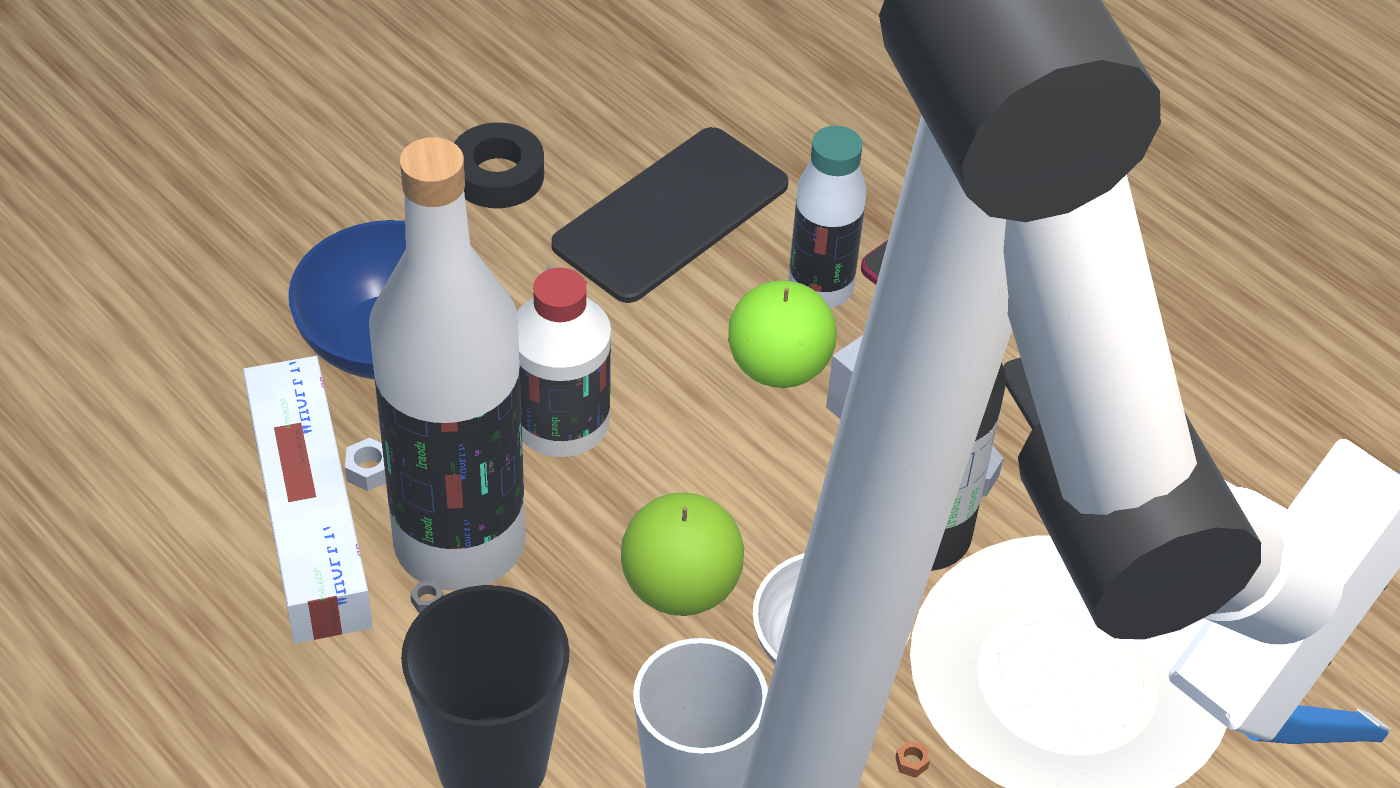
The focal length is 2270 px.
Is the phone at pixel <669, 214> more remote from the camera than the point at <1021, 659>? True or false?
true
Say whether the point at <1142, 338> sits closer to the lens than the bottle at pixel <563, 366> does. True or false?
true
Looking at this photo, what's the depth of the point at <411, 435>? Reply in plain English.
The range from the camera to the point at <411, 435> is 1.18 meters.
Tell me if the point at <1215, 127> is beyond 0.67 meters from the camera. True or false?
true
How far into the scene is the point at <187, 206>, counting from the camera? Reply in plain English.
The point at <187, 206> has a depth from the camera of 1.46 meters.
how far away is the point at <1215, 127> from the bottle at pixel <563, 366>
Reply in plain English.
The 3D distance between the bottle at pixel <563, 366> and the point at <1215, 127> comes to 0.53 meters.
